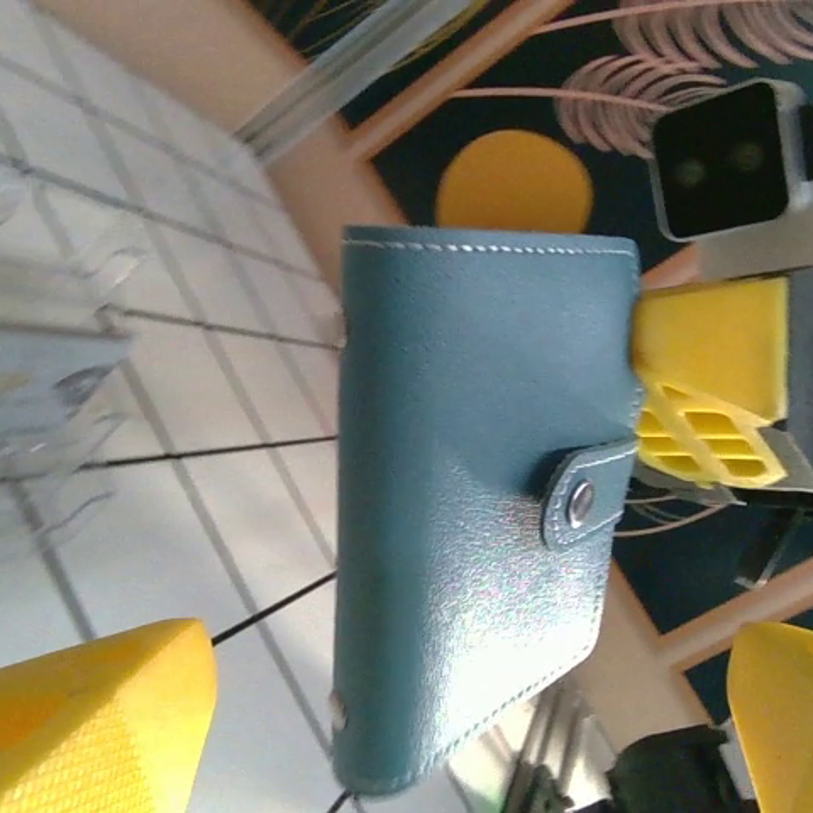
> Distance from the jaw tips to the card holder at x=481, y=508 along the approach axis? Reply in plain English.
3cm along the approach axis.
